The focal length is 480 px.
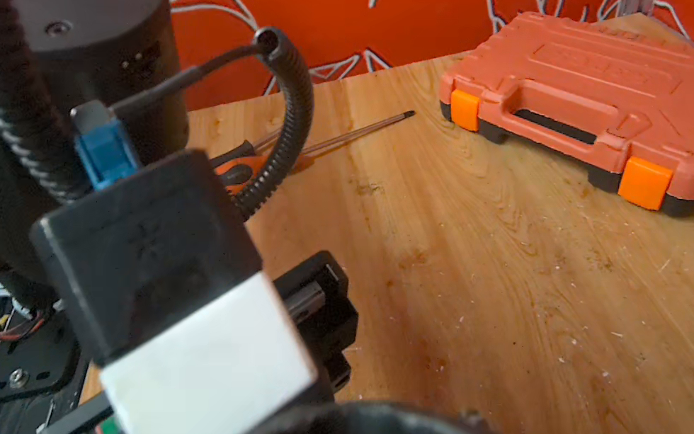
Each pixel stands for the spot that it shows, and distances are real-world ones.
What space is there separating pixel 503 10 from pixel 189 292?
0.723 meters

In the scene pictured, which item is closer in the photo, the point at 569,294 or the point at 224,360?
the point at 224,360

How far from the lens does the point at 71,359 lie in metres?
0.415

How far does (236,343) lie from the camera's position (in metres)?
0.082

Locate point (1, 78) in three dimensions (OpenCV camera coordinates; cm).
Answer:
(-6.2, -2.3, 8.4)

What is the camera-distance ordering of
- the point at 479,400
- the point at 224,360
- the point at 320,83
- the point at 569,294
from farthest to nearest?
the point at 320,83 → the point at 569,294 → the point at 479,400 → the point at 224,360

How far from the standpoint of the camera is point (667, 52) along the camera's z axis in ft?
1.588

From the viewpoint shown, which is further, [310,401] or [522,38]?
[522,38]

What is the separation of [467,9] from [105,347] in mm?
706

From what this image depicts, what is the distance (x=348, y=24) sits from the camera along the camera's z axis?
2.179 feet

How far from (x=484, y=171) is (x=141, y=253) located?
45.1cm

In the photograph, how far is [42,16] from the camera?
0.449ft

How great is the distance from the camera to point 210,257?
0.084 m

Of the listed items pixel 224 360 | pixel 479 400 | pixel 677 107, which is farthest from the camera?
pixel 677 107

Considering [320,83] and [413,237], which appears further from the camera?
[320,83]

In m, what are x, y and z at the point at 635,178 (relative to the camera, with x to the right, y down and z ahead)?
(0.253, -0.033, 0.412)

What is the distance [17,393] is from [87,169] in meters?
0.389

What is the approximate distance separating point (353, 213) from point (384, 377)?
16.6cm

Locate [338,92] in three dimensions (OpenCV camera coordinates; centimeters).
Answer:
(-1.2, -16.2, 64.1)

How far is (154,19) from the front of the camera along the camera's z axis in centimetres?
14.5

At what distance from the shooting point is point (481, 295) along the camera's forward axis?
1.301 feet

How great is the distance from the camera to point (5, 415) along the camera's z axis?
0.391 meters
